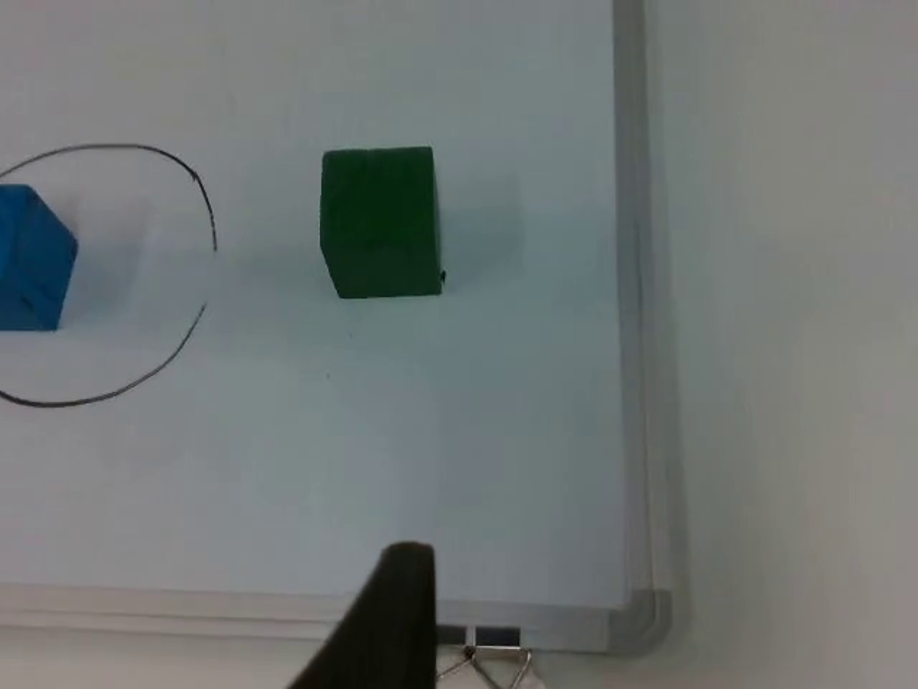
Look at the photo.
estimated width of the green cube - 0.049 meters
